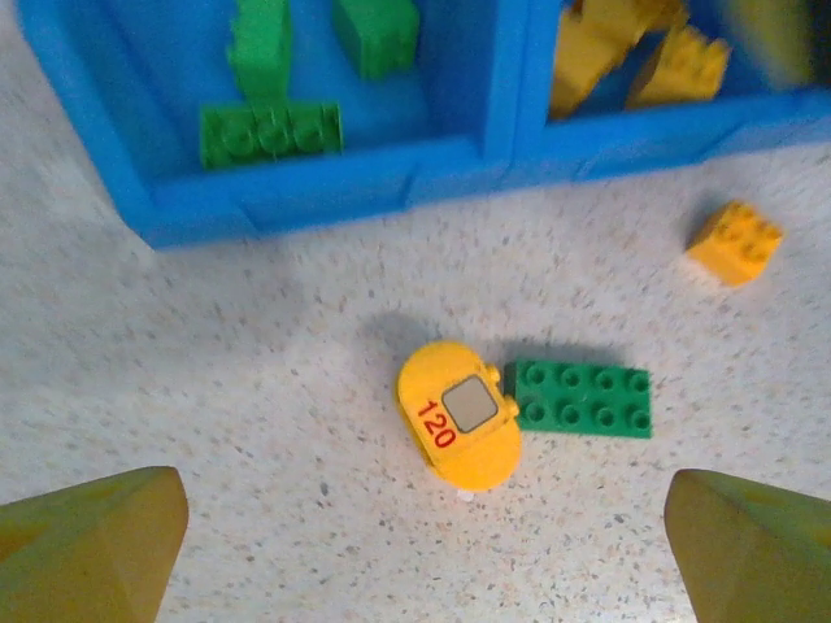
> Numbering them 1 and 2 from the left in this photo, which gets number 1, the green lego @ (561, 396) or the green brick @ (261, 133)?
the green brick
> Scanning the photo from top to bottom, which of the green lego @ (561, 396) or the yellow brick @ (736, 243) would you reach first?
the yellow brick
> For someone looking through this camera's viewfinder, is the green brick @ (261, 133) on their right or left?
left
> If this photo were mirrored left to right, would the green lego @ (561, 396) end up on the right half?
no
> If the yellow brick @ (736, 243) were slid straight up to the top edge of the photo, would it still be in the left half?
no
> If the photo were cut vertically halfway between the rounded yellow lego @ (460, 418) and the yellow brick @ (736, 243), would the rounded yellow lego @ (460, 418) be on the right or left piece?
left
